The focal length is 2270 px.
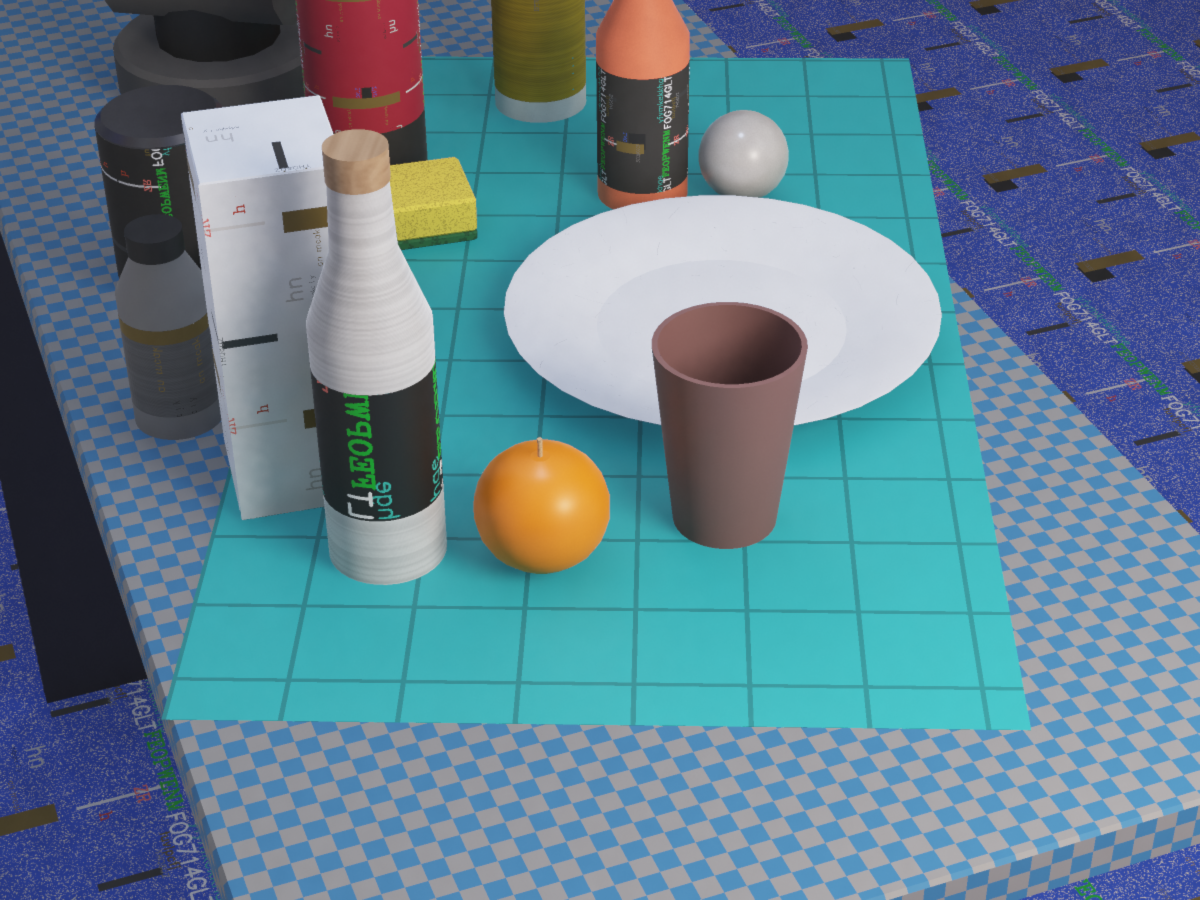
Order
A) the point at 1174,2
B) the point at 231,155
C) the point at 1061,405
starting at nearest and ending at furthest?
1. the point at 231,155
2. the point at 1061,405
3. the point at 1174,2

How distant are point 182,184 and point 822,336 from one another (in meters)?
0.377

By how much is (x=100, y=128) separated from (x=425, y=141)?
24.5 centimetres

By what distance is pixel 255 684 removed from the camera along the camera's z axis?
107.2cm

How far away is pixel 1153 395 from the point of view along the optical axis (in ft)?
9.296

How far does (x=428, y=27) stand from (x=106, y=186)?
0.397 metres

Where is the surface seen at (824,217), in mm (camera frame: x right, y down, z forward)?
(137, -142, 1384)

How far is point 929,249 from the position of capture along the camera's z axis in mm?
1386

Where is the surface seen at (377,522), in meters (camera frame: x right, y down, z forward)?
(-0.109, 0.035, 1.107)

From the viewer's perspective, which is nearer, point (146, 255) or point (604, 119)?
point (146, 255)

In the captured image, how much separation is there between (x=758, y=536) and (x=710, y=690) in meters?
0.115

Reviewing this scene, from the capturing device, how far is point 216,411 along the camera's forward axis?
123.9cm

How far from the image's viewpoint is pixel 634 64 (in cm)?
136.2

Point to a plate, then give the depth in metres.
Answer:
[721, 253], 1.374 metres

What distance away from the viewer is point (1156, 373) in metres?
2.873

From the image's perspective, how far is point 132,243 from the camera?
117.4 cm

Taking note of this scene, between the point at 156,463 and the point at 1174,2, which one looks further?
the point at 1174,2

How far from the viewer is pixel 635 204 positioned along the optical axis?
4.584ft
